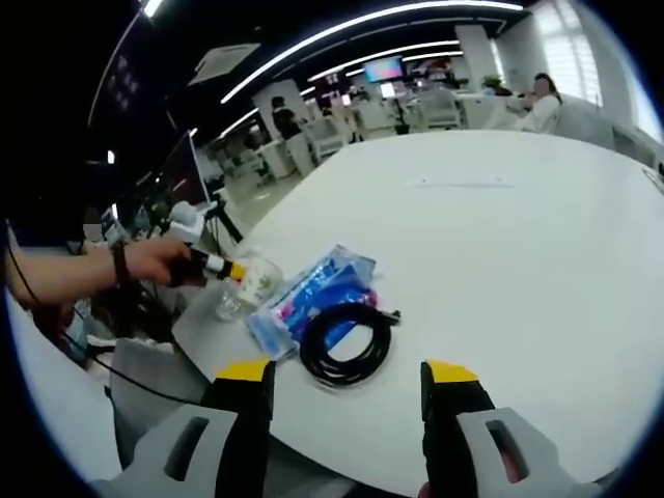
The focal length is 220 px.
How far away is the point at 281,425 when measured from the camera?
0.205 metres

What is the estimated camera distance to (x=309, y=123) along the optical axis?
2.883m

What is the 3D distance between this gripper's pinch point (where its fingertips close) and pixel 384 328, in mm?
130

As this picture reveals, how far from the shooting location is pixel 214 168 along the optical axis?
437.0cm

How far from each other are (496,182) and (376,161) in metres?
0.452

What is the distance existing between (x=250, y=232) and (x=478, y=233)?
0.628 m

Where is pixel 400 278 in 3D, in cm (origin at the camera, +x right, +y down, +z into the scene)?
(8.9, 2.9, 31.8)

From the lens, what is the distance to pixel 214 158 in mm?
4296

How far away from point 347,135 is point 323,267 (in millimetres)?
2909

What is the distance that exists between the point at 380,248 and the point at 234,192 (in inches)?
196.58

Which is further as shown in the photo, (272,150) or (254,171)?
(254,171)

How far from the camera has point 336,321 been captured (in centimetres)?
28.5

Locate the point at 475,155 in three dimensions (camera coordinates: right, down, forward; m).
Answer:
(0.425, -0.328, 0.546)

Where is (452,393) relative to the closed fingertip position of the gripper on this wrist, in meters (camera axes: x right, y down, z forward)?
(0.034, 0.000, -0.059)

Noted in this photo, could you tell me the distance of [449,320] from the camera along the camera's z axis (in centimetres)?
24.0

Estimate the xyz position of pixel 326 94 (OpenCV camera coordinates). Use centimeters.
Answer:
(-24.5, -267.1, 285.6)

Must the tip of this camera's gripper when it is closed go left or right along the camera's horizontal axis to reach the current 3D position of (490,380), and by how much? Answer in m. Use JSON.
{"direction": "right", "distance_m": 0.145}

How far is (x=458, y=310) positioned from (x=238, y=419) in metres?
0.263

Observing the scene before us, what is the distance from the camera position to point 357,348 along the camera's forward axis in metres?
0.259

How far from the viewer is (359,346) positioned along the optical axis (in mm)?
261

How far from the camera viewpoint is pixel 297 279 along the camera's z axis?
1.242ft

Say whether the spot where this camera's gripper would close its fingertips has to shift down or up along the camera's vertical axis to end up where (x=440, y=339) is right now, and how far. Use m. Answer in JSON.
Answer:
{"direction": "down", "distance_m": 0.039}

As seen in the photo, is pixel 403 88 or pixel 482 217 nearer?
pixel 482 217

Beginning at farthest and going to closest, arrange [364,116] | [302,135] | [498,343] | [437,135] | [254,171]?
[254,171] → [364,116] → [302,135] → [437,135] → [498,343]

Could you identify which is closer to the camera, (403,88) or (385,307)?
(385,307)

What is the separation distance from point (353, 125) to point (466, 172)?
275.6 centimetres

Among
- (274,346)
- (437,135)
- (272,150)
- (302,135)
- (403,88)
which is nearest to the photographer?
(274,346)
